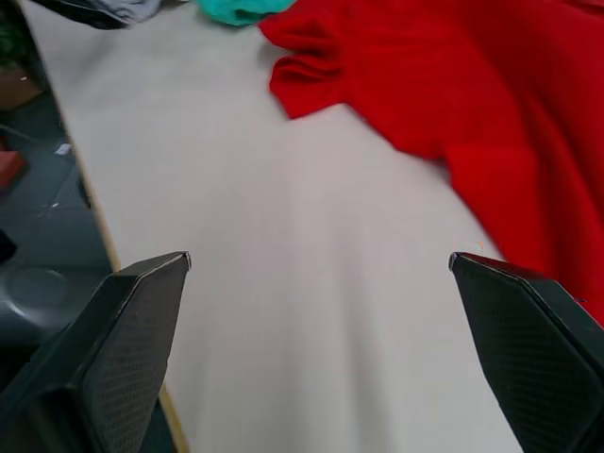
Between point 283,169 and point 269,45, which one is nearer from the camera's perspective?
point 283,169

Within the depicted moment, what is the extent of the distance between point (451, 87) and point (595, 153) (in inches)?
4.23

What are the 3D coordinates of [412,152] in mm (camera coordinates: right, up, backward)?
(72, 47, -239)

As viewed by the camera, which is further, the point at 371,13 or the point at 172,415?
the point at 371,13

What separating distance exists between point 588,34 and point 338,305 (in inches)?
9.27

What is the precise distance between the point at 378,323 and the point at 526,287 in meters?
0.115

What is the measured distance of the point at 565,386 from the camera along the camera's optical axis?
60mm

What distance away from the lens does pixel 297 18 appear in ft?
0.999

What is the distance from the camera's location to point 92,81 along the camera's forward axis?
0.375 m

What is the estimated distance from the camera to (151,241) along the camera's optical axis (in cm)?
23.7

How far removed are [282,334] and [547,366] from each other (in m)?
0.136

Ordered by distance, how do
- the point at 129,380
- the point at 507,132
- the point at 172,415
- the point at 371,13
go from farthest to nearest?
the point at 371,13 → the point at 507,132 → the point at 172,415 → the point at 129,380

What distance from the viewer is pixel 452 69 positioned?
0.927 feet

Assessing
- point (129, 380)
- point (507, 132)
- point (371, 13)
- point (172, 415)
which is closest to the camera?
point (129, 380)

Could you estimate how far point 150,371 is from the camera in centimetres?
7.5

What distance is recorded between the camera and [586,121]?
0.685 ft

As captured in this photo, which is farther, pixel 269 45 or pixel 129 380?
pixel 269 45

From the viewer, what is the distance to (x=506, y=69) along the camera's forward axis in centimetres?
26.6

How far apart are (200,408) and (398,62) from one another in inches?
10.94

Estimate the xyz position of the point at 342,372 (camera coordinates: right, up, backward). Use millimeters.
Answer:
(19, -68, -170)

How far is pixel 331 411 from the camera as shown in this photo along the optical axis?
6.34 inches

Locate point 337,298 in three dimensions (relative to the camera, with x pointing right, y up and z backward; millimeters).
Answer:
(19, -38, -191)

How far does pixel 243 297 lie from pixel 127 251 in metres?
0.089
